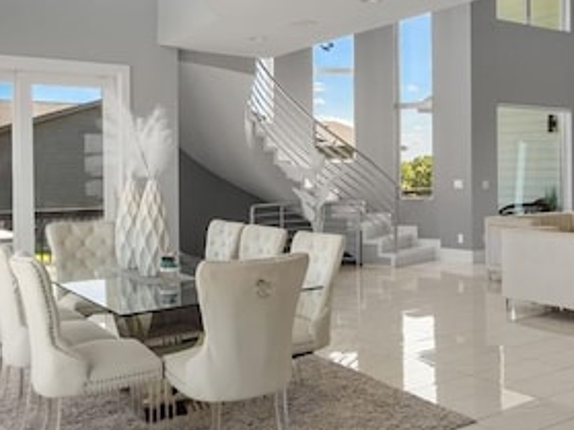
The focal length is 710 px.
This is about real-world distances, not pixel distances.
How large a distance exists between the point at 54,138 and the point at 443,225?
5740mm

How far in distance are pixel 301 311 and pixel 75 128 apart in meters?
4.13

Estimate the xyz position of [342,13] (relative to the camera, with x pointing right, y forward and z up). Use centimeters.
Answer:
(54, 666, 193)

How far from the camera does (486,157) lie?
10310 millimetres

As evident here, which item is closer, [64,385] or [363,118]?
[64,385]

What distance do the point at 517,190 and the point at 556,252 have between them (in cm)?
494

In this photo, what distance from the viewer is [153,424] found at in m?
4.18

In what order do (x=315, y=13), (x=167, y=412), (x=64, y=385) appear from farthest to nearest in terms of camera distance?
(x=315, y=13)
(x=167, y=412)
(x=64, y=385)

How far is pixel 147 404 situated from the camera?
427cm

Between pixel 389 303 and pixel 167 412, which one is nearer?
pixel 167 412

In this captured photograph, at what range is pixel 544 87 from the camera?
10.9m

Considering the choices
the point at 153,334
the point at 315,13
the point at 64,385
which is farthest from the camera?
the point at 315,13

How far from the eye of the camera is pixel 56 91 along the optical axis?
7.54 meters

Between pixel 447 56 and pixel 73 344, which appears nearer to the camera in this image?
pixel 73 344

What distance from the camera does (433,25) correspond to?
10.7 metres

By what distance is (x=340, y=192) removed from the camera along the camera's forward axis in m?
10.9

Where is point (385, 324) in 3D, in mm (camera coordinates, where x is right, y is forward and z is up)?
(923, 6590, -996)

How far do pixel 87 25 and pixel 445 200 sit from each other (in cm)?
569

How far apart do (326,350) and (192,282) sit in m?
1.53

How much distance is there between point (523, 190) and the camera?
11.2 m

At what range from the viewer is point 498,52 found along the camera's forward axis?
10431 mm

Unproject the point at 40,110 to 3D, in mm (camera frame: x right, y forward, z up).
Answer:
(-2487, 7462, 1084)

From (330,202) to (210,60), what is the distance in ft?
9.71
